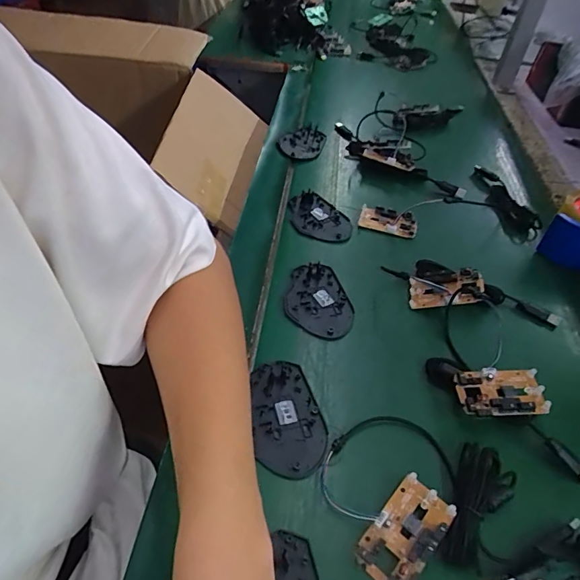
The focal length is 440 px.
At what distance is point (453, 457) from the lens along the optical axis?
1.261 feet

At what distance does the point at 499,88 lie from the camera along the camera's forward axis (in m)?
1.087

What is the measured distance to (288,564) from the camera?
31.4 cm

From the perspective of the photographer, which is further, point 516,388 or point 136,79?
point 136,79

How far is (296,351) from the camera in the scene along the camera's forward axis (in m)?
0.453

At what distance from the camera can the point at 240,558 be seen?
0.794ft

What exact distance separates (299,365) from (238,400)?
14.7 centimetres

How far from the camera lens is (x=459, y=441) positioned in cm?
39.4

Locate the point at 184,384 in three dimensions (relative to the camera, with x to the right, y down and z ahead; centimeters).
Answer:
(-7.1, 6.3, 29.6)

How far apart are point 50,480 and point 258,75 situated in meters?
1.068

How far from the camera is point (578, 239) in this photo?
1.875 feet

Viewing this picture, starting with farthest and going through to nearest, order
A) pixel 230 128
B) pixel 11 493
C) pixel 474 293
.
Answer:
pixel 230 128
pixel 474 293
pixel 11 493

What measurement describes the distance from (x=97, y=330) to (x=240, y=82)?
1010 mm

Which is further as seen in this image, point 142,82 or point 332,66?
point 332,66

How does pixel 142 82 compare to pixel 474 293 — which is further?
pixel 142 82

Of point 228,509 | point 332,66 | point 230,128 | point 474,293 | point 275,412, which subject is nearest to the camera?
point 228,509

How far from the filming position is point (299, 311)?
49.2 cm

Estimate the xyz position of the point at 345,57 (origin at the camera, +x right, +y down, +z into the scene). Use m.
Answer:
(0.142, -0.597, 1.134)

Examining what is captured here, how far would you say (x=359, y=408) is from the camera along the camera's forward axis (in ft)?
1.357

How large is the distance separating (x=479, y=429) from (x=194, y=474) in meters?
0.268

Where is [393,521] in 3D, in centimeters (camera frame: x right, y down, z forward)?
(7.9, 17.8, 34.0)

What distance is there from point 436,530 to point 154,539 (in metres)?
0.207

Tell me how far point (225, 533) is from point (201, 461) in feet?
0.139
